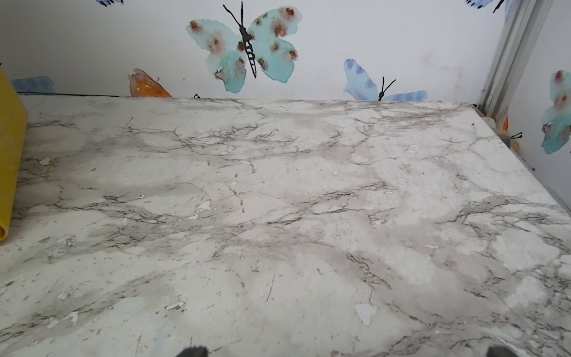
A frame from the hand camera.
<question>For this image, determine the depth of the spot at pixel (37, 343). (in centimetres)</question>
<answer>19.6 cm</answer>
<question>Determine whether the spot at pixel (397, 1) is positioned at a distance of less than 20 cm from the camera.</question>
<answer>Nope</answer>
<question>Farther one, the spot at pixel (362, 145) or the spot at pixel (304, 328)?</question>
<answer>The spot at pixel (362, 145)</answer>
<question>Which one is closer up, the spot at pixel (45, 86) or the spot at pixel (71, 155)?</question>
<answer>The spot at pixel (71, 155)</answer>
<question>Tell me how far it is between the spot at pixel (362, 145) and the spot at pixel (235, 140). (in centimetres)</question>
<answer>14.8 cm</answer>
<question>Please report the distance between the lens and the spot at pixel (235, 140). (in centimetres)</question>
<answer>35.9 cm</answer>
